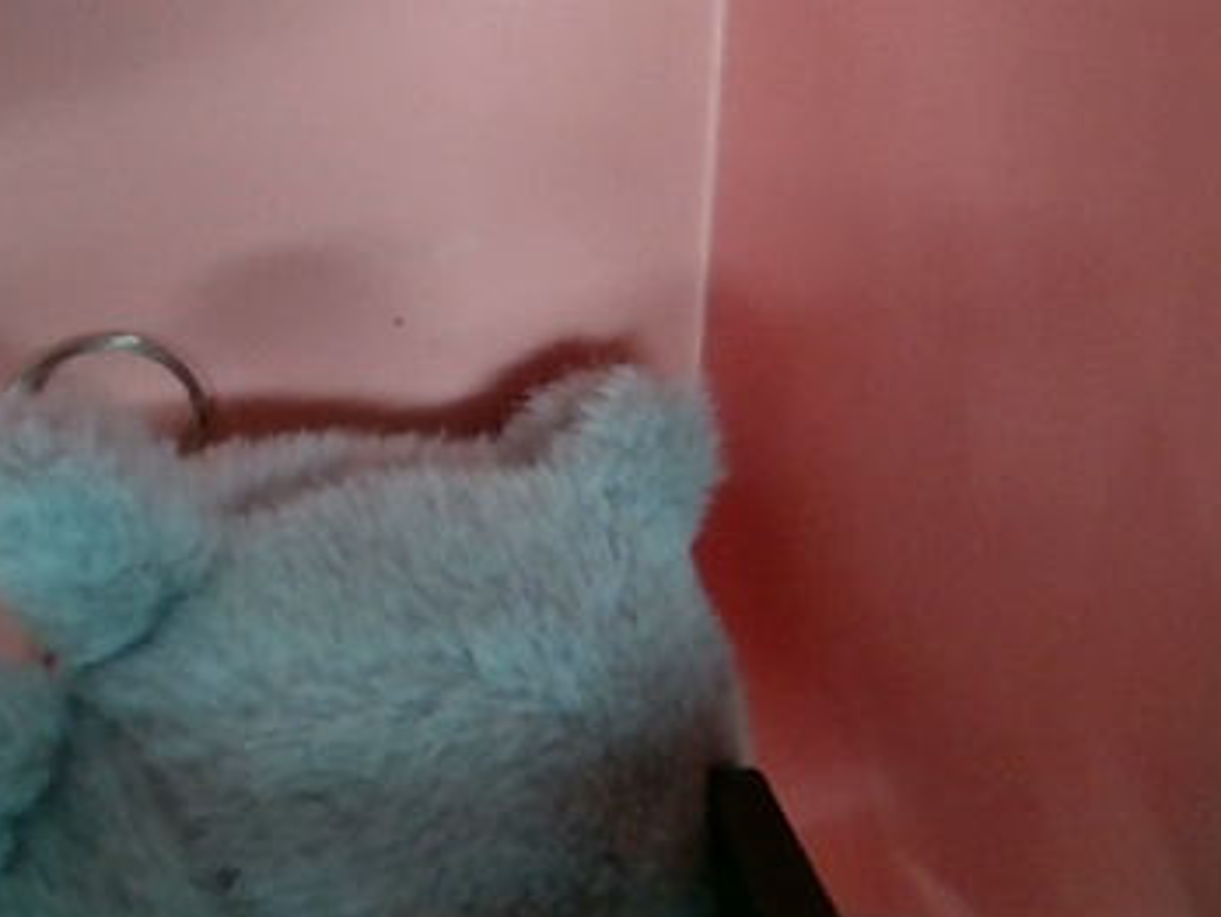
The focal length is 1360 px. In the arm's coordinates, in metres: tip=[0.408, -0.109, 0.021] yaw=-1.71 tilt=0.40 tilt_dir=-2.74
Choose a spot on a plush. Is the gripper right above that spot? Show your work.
Plush: pixel (323, 841)
Where the gripper would land: (304, 687)
Gap right in the image: about -0.005 m
Gap up in the image: about 0.031 m (measured in the arm's xy plane; from this camera angle, the point appears below the landing spot)
Image right, in the arm's axes = (cos(yaw), sin(yaw)) = (cos(-1.71), sin(-1.71)) = (-0.139, -0.990)
Image up, in the arm's axes = (-sin(yaw), cos(yaw)) = (0.990, -0.139)
Move = gap right * image right + gap up * image up = -0.005 * (-0.139, -0.990) + 0.031 * (0.990, -0.139) = (0.031, 0.001) m
New position = tip + move = (0.408, -0.109) + (0.031, 0.001) = (0.439, -0.108) m
Distance to move = sqrt(0.031^2 + 0.001^2) = 0.031 m
Lined up (within 0.02 m)? 0.031 >= 0.02, so no
